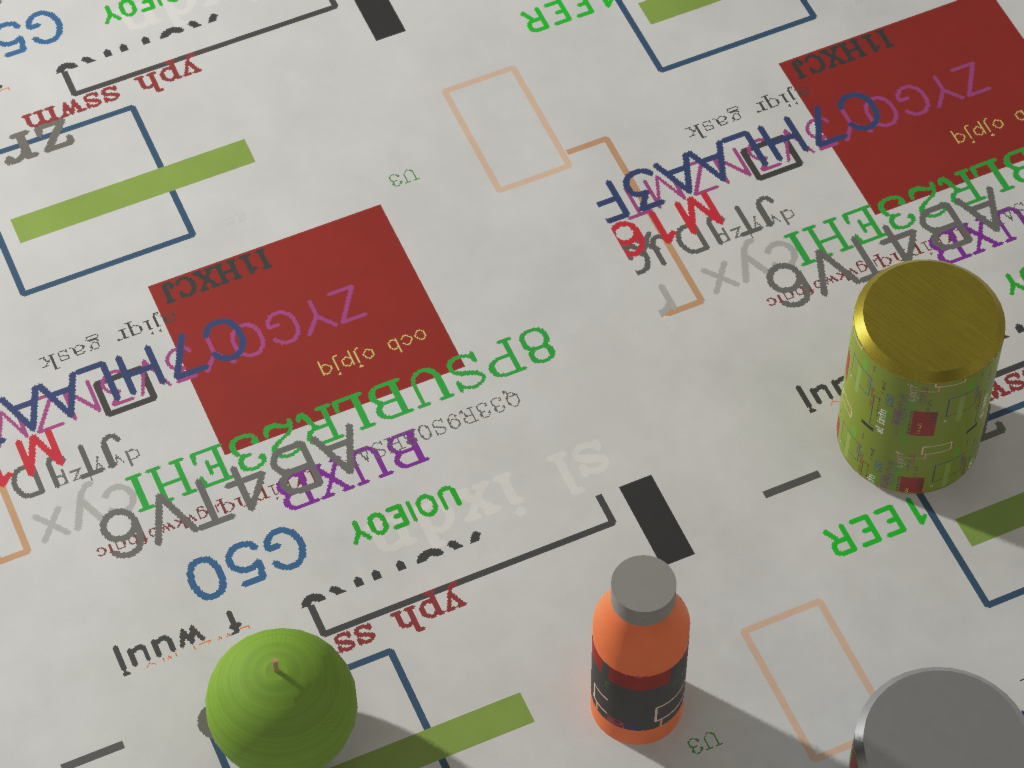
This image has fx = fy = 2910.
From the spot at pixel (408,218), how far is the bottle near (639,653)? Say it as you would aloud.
One foot.

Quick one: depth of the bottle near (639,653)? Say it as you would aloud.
Four feet.

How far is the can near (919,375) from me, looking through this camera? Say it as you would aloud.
Five feet.

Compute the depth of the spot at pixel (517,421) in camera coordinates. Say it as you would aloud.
Five feet.

